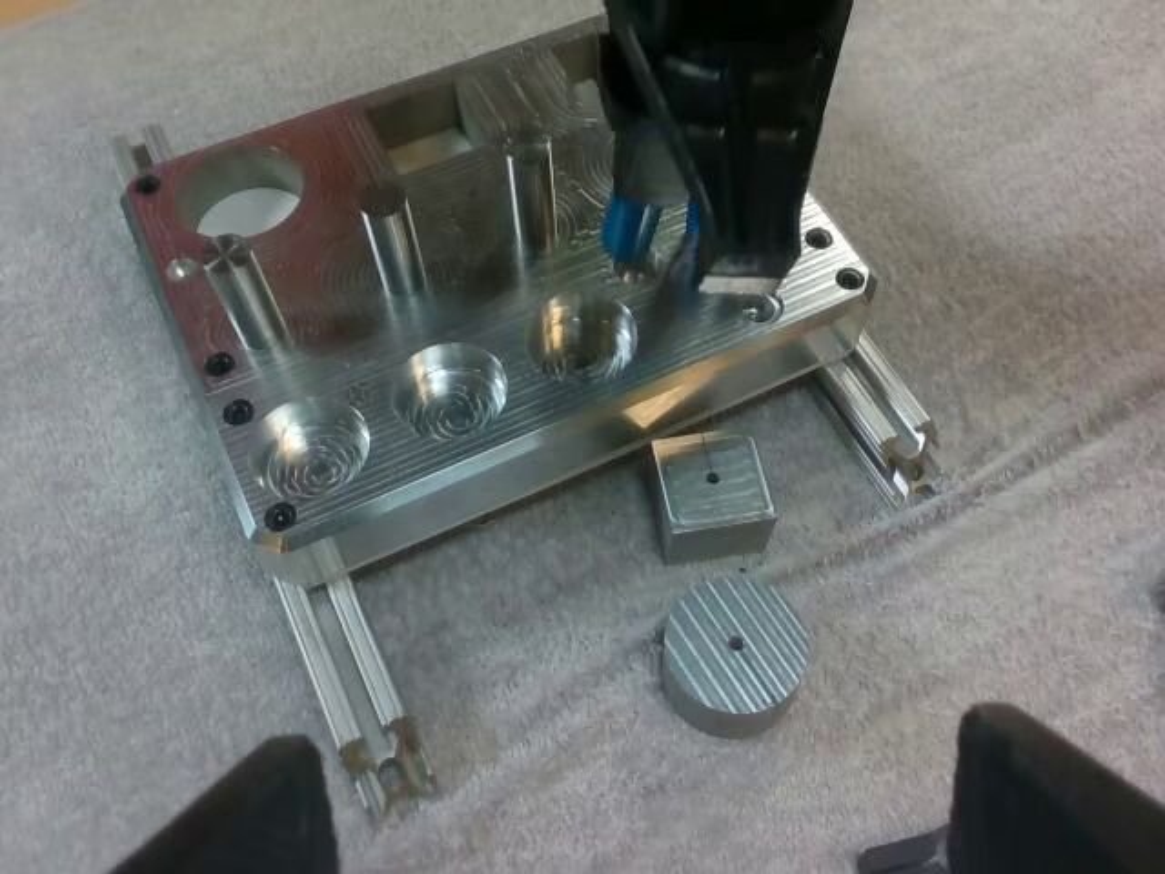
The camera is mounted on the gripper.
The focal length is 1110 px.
the square block at (714, 501) est. width = 40 mm
